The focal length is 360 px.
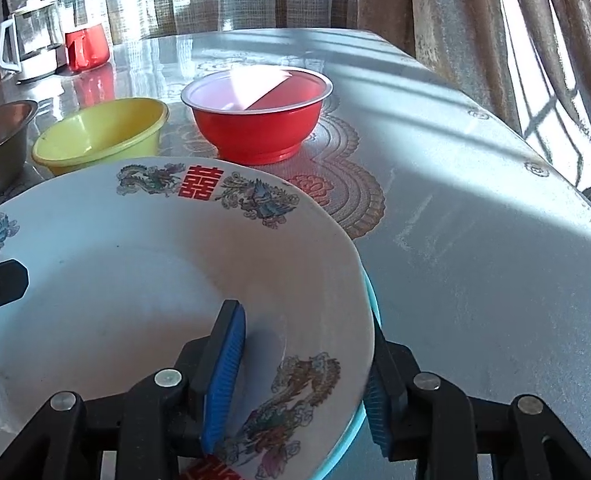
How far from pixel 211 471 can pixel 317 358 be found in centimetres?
4.3

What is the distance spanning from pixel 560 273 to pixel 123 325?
9.74 inches

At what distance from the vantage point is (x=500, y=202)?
0.24 m

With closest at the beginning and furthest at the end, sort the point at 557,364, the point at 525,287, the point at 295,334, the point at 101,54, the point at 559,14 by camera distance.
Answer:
the point at 295,334, the point at 557,364, the point at 525,287, the point at 101,54, the point at 559,14

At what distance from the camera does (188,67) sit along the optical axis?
49.4 cm

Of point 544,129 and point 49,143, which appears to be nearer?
point 49,143

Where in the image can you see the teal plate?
[372, 305]

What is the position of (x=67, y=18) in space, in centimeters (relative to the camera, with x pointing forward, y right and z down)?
(82.4, -75.5, -71.1)

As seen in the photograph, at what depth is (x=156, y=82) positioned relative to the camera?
44.2cm

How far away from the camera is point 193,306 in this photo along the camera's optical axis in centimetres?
14.5

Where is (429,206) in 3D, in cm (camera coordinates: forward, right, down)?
(23.1, 9.1, -2.2)

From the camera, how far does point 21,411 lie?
10.4 centimetres

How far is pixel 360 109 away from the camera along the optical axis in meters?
0.36

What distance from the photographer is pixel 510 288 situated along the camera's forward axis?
17.6 cm

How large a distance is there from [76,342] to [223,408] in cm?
9.6

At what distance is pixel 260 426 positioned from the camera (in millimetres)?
87

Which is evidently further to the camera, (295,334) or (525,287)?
(525,287)

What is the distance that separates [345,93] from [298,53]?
215 mm
